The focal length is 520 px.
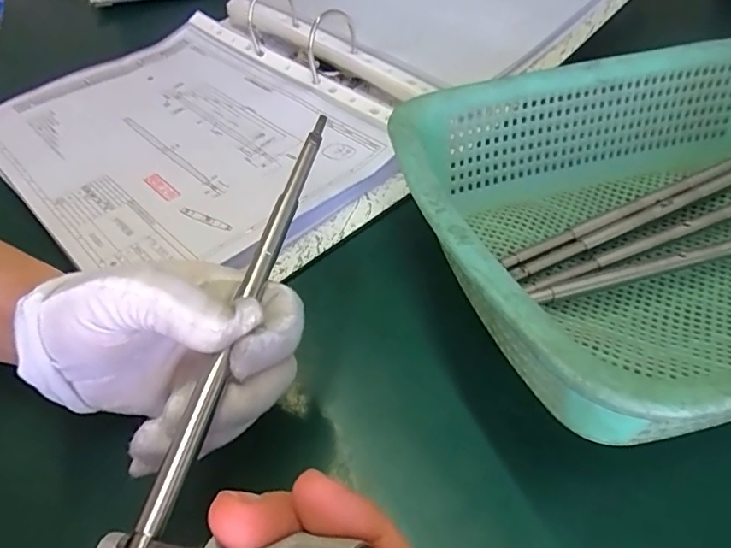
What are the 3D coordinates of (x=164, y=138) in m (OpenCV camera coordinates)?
(-0.152, -0.103, 0.389)

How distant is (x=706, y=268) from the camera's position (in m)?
0.288

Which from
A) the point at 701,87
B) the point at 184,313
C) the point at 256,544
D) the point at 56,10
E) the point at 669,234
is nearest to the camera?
the point at 256,544

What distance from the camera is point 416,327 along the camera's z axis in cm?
28.7

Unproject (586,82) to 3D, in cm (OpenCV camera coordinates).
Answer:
(13.8, -12.0, 31.4)

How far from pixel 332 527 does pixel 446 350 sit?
5.91 inches

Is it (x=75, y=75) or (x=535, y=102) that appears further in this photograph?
(x=75, y=75)

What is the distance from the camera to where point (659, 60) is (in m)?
0.319

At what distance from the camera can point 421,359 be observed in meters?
0.278

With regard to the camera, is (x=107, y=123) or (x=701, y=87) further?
(x=107, y=123)

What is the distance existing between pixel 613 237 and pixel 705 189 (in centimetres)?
7.7

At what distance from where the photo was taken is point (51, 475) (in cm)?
28.2

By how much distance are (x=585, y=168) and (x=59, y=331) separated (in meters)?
0.319

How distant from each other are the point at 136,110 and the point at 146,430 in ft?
1.035

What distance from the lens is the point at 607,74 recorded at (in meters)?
0.317

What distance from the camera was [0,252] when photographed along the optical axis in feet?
0.862

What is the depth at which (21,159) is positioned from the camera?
1.236ft

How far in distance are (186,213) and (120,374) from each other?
13.9cm

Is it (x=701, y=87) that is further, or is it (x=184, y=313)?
(x=701, y=87)

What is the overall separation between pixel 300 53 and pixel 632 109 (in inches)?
10.99

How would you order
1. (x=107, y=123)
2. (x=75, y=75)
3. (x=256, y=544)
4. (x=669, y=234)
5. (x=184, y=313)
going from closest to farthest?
(x=256, y=544) → (x=184, y=313) → (x=669, y=234) → (x=107, y=123) → (x=75, y=75)

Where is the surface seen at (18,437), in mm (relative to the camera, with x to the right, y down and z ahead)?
(-182, 85, 280)

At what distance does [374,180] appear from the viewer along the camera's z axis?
354 mm
